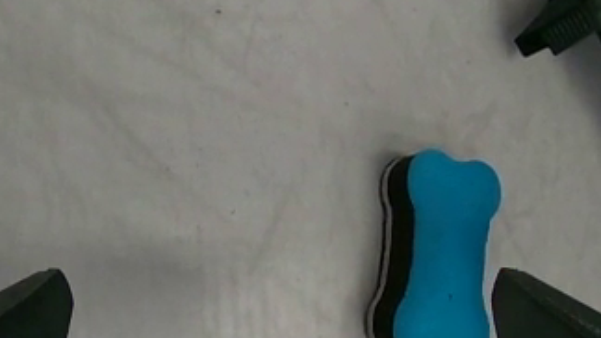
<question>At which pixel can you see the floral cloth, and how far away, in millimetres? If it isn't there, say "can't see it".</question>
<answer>can't see it</answer>
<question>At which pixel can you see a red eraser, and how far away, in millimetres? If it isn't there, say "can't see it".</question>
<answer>can't see it</answer>
